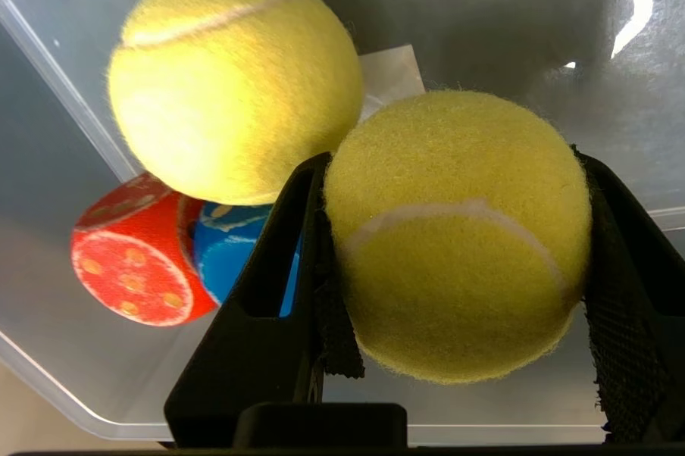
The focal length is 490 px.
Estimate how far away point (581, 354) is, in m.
0.155
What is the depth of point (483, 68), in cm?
15.6
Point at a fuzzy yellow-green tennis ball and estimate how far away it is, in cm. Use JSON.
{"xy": [235, 70], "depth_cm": 11.5}
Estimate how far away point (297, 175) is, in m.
0.117
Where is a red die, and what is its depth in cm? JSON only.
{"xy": [130, 235], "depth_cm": 15.9}
